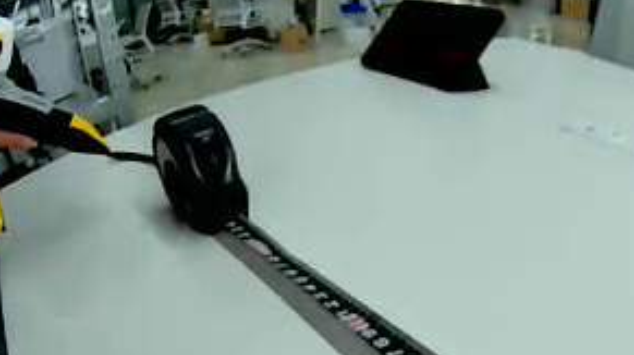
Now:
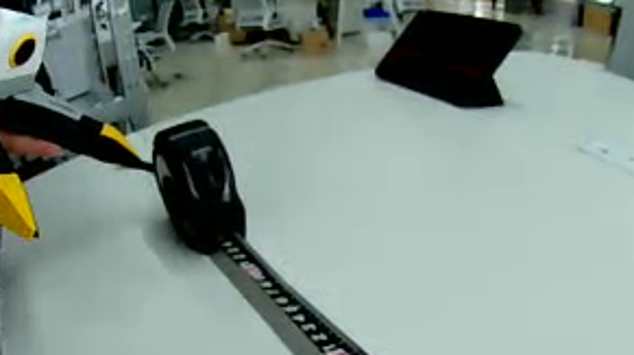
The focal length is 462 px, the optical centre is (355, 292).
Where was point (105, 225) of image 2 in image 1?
[106, 212]
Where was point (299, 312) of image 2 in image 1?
[309, 282]
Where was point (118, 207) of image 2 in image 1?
[118, 195]
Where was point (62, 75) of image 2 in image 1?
[46, 78]
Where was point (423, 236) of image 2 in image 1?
[422, 209]
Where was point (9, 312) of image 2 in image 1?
[11, 301]
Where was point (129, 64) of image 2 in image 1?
[114, 64]
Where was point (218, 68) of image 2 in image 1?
[199, 68]
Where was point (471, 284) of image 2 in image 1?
[473, 251]
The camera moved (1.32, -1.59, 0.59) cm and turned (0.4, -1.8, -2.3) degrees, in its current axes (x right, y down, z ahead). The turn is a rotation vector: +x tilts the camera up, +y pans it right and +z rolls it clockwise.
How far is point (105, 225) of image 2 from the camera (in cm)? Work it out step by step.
In image 1: (106, 212)
Lens distortion: too large to triangulate
Estimated depth ≈ 36.3 cm
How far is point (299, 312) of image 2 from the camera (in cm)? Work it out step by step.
In image 1: (309, 282)
Lens distortion: small
With the camera's turn undone = (309, 282) rotated by (-0.4, 1.8, 2.3) degrees = (324, 284)
Disparity in y = 284 − 312 = -28 px
Pixels from centre = 284 − 292 = -8 px
Depth = (focal length × move down − pixels from centre × move ahead) / disparity = (462 × (-1.59) − (-8) × 0.59) / (-28) = (-734.58 − (-4.72)) / (-28) = -729.86 / (-28) = 26.1 cm
